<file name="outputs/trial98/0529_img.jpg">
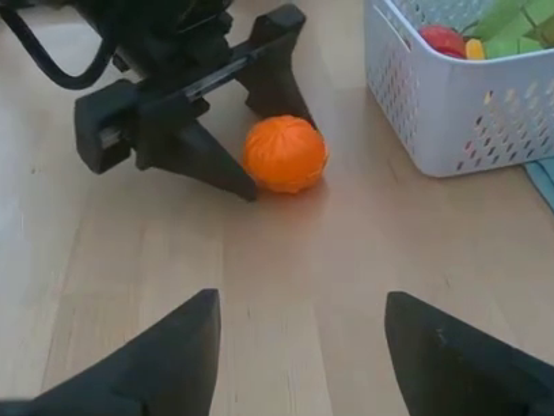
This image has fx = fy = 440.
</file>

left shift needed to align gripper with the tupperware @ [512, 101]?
No.
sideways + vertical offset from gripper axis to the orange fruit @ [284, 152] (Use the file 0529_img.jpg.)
I'd say 0.000m left and 0.012m up.
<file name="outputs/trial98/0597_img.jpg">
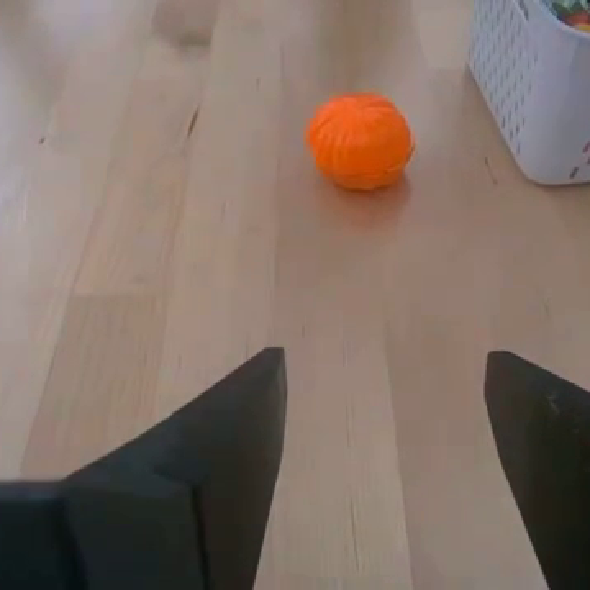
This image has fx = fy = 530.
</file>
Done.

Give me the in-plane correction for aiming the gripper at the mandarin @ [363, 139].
Move 0.000m left and 0.034m up.
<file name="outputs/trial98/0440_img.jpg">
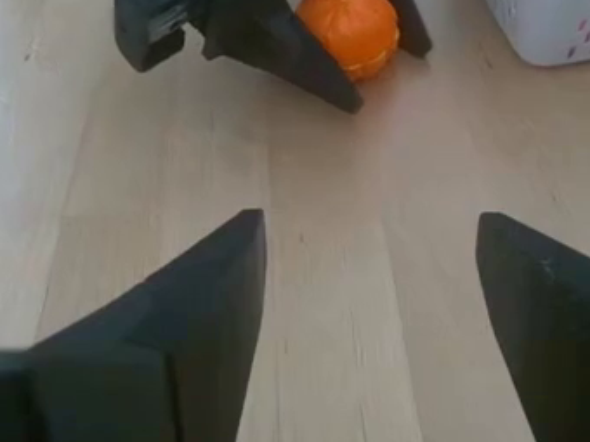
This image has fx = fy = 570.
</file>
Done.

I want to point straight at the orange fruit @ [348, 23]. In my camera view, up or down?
Up in the wrist-cam view.
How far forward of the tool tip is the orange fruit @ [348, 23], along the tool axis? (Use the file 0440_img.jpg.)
Around 0.172m forward.
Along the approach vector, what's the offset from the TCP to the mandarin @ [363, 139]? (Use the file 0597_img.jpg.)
0.167m forward.
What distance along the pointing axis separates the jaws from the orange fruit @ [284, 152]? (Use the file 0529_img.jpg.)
0.169m or so.
